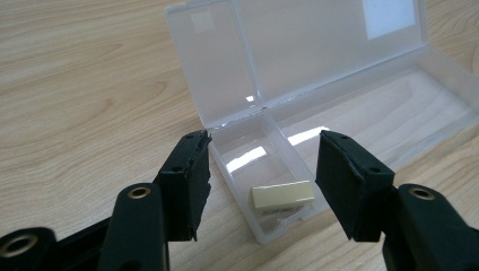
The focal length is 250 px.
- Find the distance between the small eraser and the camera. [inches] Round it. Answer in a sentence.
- Seen from the camera, the small eraser lies at a depth of 6 in.
